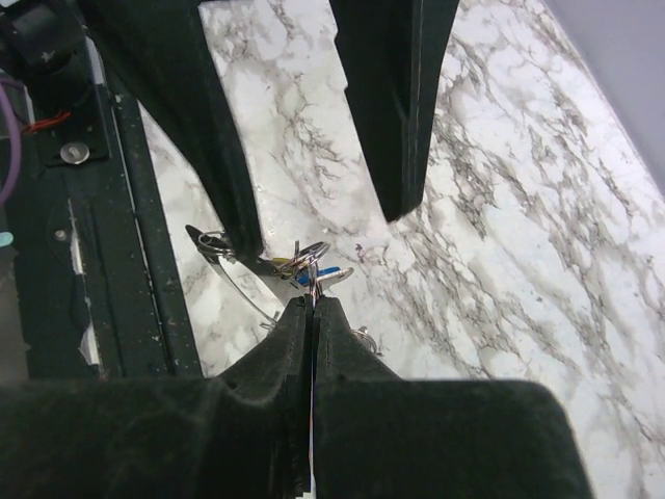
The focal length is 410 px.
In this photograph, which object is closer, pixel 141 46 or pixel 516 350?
pixel 141 46

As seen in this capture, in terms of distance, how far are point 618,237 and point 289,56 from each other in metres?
0.538

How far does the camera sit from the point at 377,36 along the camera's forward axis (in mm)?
99

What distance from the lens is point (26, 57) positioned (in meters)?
0.385

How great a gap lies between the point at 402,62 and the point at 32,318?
462 millimetres

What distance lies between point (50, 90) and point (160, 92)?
19.53 inches

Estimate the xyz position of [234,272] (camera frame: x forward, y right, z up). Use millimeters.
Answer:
(461, -115, -23)

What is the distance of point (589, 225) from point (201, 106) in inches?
24.77

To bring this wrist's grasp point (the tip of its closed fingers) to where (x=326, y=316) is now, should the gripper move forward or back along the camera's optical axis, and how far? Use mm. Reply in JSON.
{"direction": "back", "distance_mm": 32}

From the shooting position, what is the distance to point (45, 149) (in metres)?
0.464

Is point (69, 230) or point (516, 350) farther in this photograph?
point (516, 350)

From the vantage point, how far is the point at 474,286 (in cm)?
51.0

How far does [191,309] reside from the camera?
1.446 feet

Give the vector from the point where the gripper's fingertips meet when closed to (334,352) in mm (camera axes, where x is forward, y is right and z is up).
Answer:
(-60, 5, -3)

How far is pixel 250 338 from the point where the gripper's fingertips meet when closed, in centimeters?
31.3

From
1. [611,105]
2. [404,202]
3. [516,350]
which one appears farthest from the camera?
[611,105]

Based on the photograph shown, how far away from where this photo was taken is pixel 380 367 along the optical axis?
0.080 metres

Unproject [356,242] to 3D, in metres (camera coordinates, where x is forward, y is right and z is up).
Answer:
(0.501, 0.026, 0.012)

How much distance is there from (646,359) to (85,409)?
66.0 centimetres

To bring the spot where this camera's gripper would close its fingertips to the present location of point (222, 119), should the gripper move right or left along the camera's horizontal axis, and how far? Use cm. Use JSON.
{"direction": "left", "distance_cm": 1.8}

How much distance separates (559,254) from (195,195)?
1.576 ft

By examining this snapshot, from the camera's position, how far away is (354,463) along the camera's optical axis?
0.094 ft

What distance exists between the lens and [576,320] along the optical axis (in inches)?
20.52

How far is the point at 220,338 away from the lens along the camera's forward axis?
0.436m

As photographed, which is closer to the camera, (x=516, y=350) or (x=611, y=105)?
(x=516, y=350)

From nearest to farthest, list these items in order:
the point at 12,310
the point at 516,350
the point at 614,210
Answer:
1. the point at 12,310
2. the point at 516,350
3. the point at 614,210

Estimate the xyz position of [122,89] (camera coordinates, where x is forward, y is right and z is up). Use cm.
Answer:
(51.6, -27.4, 20.8)
